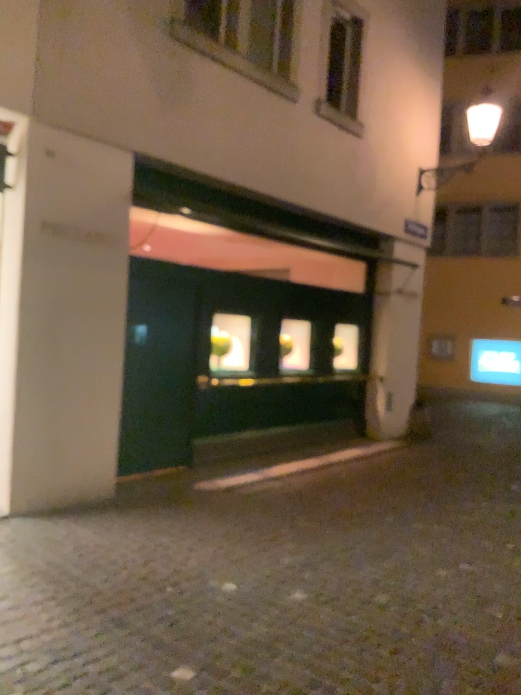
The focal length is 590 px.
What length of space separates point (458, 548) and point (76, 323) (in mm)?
3471

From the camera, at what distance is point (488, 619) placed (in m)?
3.31

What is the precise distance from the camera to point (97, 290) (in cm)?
500

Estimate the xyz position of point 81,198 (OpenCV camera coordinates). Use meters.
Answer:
(-1.49, -1.18, 4.91)

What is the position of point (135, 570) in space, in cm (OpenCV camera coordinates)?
(-80, 148, 378)

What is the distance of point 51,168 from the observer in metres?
4.84

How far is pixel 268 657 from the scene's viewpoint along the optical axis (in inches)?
110

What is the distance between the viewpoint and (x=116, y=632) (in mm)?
3020

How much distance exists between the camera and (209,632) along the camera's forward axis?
119 inches

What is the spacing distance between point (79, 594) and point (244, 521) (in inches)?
66.2

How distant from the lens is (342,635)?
3023mm

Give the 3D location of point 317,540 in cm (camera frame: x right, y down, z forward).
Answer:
(44, 152, 445)

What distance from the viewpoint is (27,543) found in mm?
4094

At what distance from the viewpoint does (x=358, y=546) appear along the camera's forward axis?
4.34m
